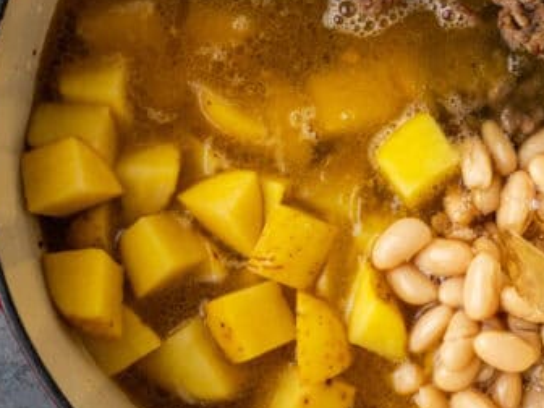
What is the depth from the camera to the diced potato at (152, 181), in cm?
68.4
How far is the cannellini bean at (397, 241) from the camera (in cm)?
68.9
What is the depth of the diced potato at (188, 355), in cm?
69.0
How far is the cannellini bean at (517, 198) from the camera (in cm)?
69.1
